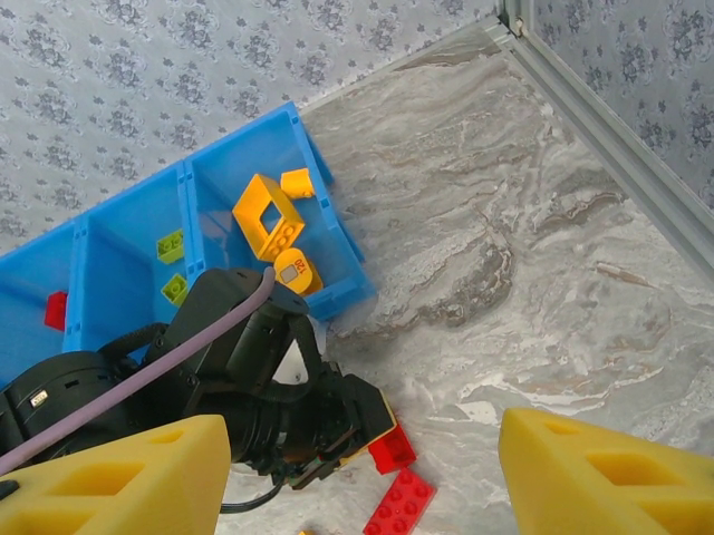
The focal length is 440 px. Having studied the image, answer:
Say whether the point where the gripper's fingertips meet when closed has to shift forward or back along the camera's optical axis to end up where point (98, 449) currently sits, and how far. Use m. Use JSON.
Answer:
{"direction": "back", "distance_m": 0.019}

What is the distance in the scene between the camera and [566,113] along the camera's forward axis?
517mm

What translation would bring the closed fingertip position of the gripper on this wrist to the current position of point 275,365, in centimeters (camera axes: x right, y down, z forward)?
(-5.2, 2.4, 17.1)

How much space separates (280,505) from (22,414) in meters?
0.273

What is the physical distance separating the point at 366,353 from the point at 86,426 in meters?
0.290

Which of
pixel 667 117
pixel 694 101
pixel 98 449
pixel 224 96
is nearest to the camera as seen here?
pixel 98 449

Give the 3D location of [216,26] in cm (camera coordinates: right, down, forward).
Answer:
(-18.9, -32.3, 57.5)

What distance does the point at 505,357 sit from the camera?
0.408m

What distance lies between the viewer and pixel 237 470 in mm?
442

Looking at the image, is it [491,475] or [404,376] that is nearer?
[491,475]

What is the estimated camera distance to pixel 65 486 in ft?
0.215

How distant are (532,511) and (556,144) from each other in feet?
1.639

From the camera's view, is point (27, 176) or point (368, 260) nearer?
point (368, 260)

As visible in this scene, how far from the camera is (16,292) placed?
57.4cm

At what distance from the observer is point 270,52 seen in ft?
2.044

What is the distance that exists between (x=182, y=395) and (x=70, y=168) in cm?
61.4

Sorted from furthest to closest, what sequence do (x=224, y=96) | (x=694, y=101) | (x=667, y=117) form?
(x=224, y=96)
(x=667, y=117)
(x=694, y=101)

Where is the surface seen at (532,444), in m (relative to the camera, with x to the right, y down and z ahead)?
(0.031, 0.032, 0.078)

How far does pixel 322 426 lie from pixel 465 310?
197 mm

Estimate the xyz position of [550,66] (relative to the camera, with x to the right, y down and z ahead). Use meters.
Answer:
(0.257, -0.270, 0.578)

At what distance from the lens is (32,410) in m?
0.206

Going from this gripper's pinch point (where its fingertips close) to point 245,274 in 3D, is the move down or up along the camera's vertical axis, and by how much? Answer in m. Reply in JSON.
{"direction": "up", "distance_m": 0.031}

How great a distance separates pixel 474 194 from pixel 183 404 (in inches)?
15.23

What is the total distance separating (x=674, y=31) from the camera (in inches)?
15.92

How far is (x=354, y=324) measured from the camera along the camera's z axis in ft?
1.563

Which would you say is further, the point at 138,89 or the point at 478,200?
the point at 138,89

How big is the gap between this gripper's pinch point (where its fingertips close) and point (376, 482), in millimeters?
341
